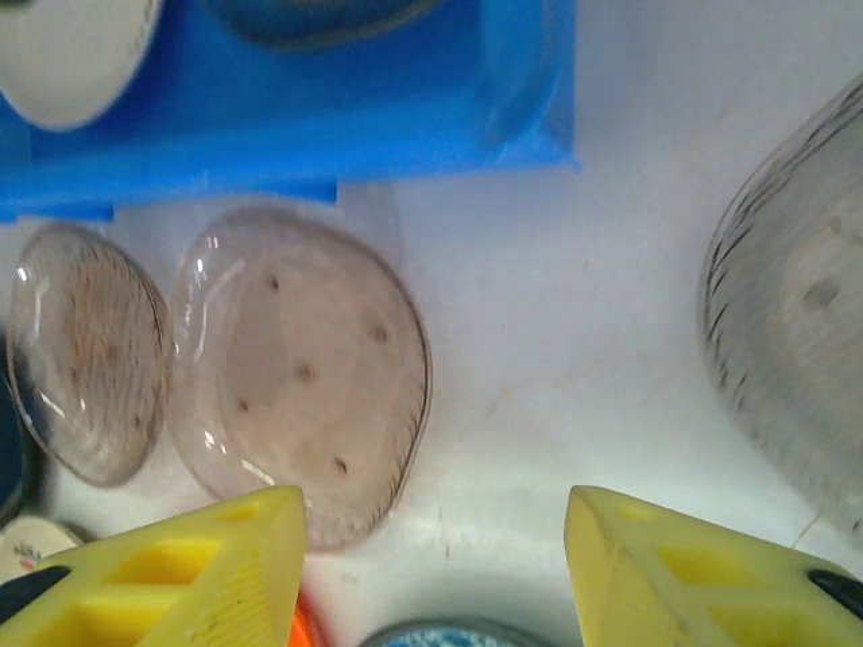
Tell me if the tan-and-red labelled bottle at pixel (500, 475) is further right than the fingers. not in the image
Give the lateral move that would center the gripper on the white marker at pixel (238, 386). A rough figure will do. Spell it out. not in frame
